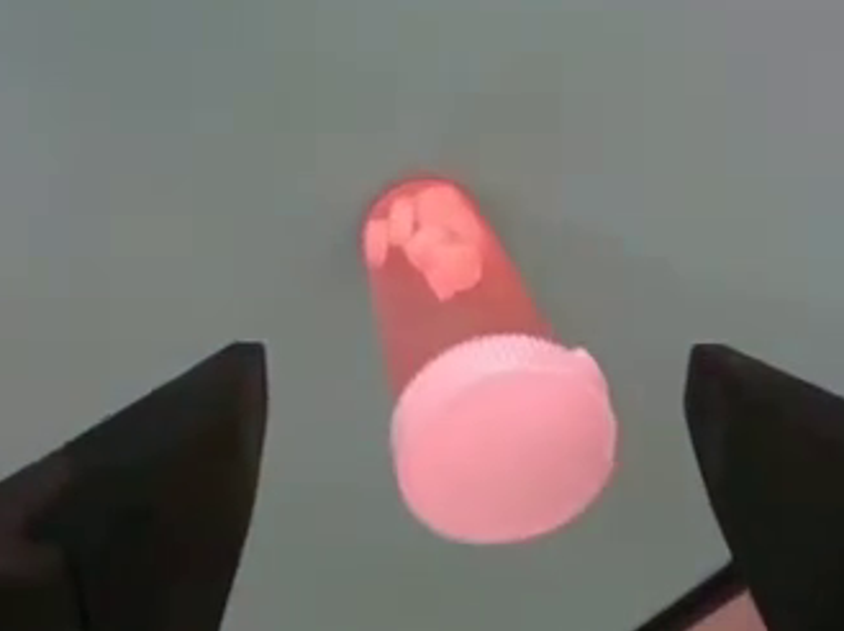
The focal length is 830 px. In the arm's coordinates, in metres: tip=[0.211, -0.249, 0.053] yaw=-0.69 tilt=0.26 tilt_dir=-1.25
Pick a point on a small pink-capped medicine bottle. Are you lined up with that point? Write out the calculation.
Small pink-capped medicine bottle: at (481, 393)
Spot straight below the gripper: (481, 378)
Error right in the picture ~ -0.006 m
Error up in the picture ~ 0.012 m
Picture right, in the arm's axes = (cos(yaw), sin(yaw)) = (cos(-0.69), sin(-0.69)) = (0.771, -0.637)
Picture up, in the arm's axes = (-sin(yaw), cos(yaw)) = (0.637, 0.771)
Move = error right * picture right + error up * picture up = -0.006 * (0.771, -0.637) + 0.012 * (0.637, 0.771) = (0.003, 0.013) m
New position = tip + move = (0.211, -0.249) + (0.003, 0.013) = (0.214, -0.236) m
Distance to move = sqrt(0.003**2 + 0.013**2) = 0.013 m
Lined up (within 0.02 m)? 0.013 < 0.02, so yes
